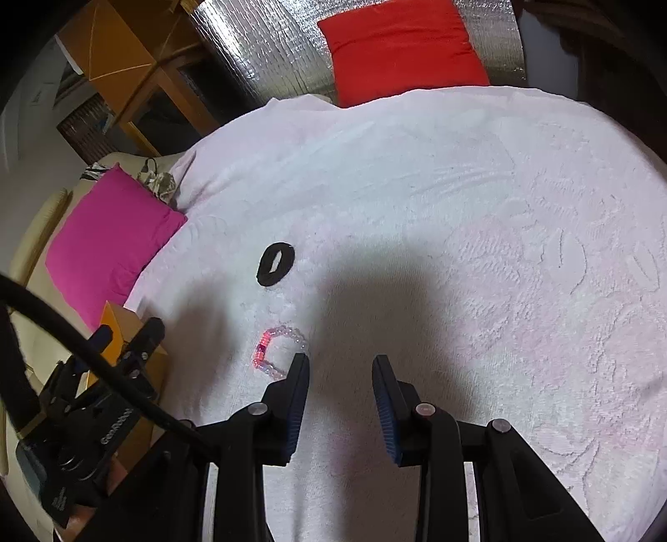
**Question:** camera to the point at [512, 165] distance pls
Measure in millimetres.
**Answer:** About 192 millimeters from the camera.

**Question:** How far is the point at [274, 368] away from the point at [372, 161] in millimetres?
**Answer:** Estimated: 255 millimeters.

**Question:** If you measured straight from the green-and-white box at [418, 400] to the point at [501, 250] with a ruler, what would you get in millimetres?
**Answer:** I can't answer that: there isn't a green-and-white box in the photo.

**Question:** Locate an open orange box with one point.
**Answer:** [119, 319]

